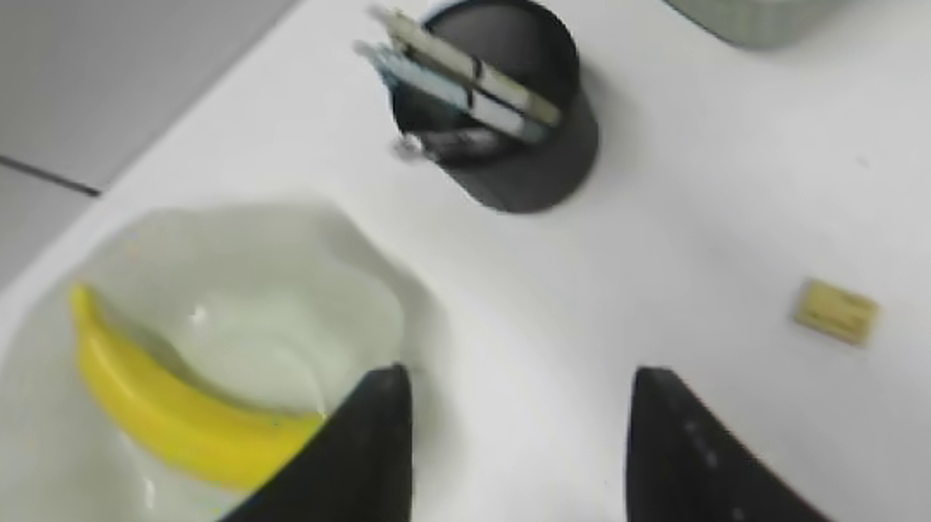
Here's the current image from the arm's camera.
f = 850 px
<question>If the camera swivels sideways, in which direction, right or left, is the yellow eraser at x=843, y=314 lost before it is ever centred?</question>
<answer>left</answer>
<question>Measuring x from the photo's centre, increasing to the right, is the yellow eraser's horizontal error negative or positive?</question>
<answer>positive</answer>
